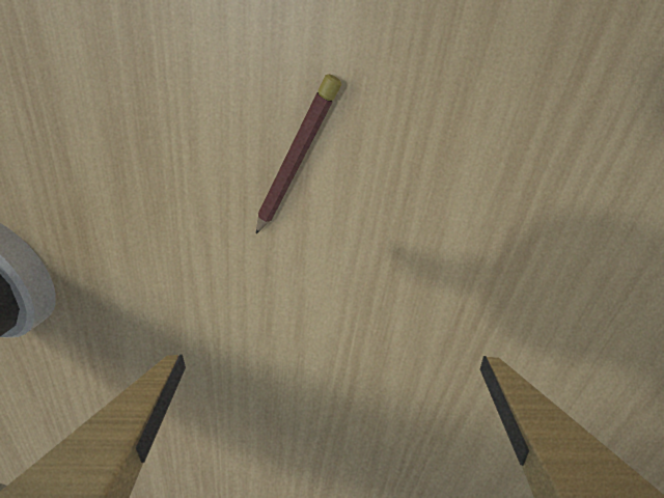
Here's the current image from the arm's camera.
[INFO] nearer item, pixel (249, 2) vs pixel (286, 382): Pixel (249, 2)
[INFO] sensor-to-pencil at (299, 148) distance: 17.6 centimetres
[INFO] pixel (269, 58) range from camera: 16.8 centimetres
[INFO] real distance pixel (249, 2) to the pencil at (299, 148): 6.0 centimetres
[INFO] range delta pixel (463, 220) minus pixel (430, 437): -7.4 centimetres
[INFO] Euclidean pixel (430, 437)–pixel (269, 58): 23.8 centimetres
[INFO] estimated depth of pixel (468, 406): 23.6 centimetres
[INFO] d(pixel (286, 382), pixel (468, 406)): 11.4 centimetres
